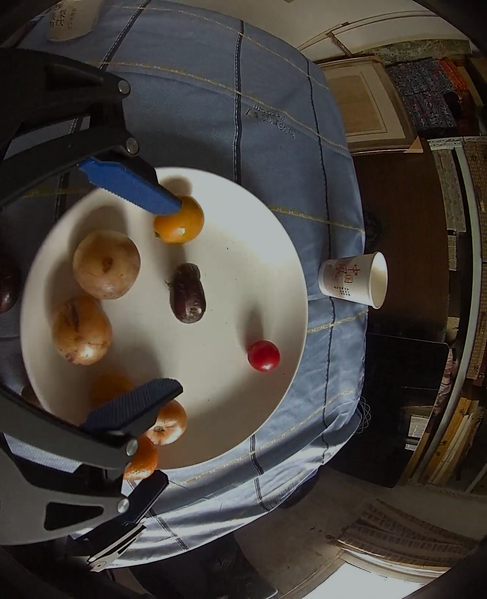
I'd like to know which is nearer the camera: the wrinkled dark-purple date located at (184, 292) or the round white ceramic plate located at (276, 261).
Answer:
wrinkled dark-purple date
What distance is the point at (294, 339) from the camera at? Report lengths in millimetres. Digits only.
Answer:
242
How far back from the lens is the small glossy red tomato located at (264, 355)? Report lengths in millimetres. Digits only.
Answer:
216
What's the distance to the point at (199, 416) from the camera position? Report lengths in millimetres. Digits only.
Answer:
206
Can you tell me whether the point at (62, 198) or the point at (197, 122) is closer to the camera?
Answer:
point at (62, 198)
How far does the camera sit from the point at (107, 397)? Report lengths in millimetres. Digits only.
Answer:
127
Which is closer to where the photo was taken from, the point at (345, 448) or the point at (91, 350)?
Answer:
point at (91, 350)
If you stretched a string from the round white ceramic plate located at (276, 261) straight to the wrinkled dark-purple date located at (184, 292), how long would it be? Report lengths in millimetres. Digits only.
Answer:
103
